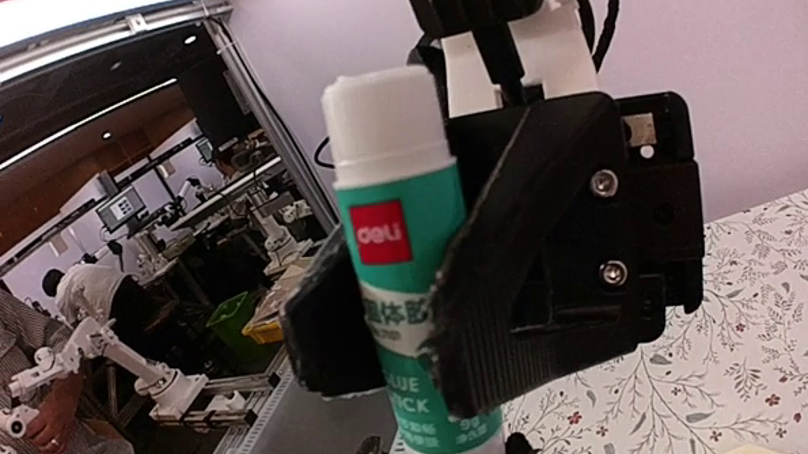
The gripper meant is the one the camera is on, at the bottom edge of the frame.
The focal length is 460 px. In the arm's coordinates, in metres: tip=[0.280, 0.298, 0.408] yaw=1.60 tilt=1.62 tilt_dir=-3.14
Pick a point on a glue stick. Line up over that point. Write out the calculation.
Glue stick: pixel (397, 174)
Spot straight below the gripper: (442, 453)
Gap right in the picture ≈ 0.022 m (as if seen from straight overhead; perspective puts the point's pixel left of the landing spot)
Gap up in the picture ≈ -0.007 m (as if seen from straight overhead; perspective puts the point's pixel above the landing spot)
Picture right, in the arm's axes = (cos(yaw), sin(yaw)) = (cos(1.60), sin(1.60)) = (-0.029, 1.000)
Picture up, in the arm's axes = (-sin(yaw), cos(yaw)) = (-1.000, -0.029)
Move = gap right × picture right + gap up × picture up = 0.022 × (-0.029, 1.000) + (-0.007) × (-1.000, -0.029) = (0.006, 0.022) m
New position = tip + move = (0.280, 0.298) + (0.006, 0.022) = (0.286, 0.320) m
Distance to move = √(0.006² + 0.022²) = 0.023 m
Lined up to begin with (within 0.02 m)? 0.023 ≥ 0.02, so no
